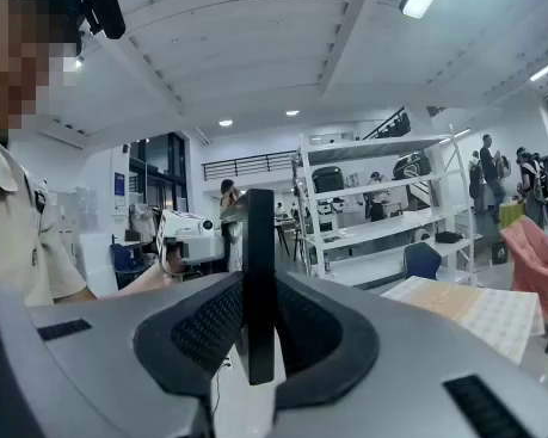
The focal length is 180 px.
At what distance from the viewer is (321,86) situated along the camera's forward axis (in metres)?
1.897

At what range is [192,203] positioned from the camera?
6705 mm

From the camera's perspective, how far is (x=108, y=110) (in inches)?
60.55

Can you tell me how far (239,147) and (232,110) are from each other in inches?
215.25

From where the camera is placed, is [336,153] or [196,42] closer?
[196,42]

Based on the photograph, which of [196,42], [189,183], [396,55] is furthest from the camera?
[189,183]

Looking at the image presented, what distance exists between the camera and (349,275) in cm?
175.6

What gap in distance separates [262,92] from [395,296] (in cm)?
249.7

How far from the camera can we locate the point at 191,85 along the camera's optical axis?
1.591 metres

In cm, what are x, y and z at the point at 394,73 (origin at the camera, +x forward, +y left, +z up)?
(175.3, -175.9, 192.9)

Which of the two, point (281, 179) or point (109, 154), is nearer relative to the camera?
point (109, 154)

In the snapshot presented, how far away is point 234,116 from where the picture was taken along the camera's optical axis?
2.070m

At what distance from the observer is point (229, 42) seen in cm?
111.9

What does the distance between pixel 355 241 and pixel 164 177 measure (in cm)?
566.9

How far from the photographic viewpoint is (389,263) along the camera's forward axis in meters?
1.800

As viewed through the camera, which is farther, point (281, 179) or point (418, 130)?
point (281, 179)

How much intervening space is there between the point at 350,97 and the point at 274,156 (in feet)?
17.850

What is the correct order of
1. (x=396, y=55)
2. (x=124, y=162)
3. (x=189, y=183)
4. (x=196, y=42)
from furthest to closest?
(x=189, y=183) > (x=124, y=162) > (x=396, y=55) > (x=196, y=42)

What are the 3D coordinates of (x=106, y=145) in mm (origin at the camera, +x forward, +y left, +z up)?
(1978, 2624, 1048)

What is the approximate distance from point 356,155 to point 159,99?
242.4 centimetres

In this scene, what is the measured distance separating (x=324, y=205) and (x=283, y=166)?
2349 mm

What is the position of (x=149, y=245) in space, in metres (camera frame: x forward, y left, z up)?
(3.794, 2.936, -0.731)

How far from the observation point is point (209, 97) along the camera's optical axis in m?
1.889
